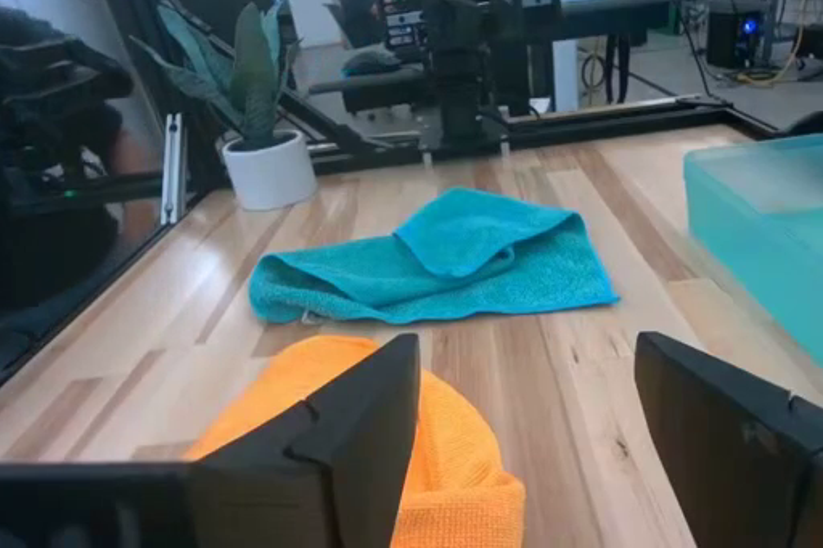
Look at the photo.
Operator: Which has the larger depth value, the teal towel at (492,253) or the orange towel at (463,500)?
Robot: teal towel
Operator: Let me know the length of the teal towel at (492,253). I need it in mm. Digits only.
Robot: 278
